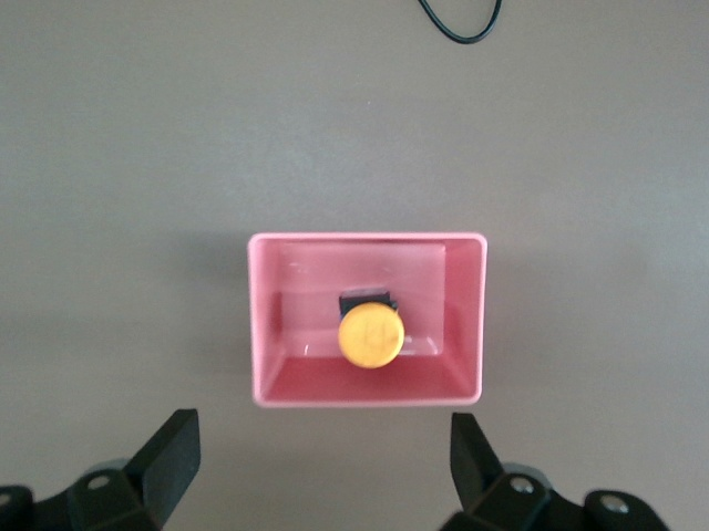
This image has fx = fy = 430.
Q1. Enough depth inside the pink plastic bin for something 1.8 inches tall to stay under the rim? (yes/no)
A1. yes

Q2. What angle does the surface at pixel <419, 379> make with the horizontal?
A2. 85°

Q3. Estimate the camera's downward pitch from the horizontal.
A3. 83°

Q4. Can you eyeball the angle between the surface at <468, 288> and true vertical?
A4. 6°

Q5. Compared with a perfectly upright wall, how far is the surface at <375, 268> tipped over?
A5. 89°

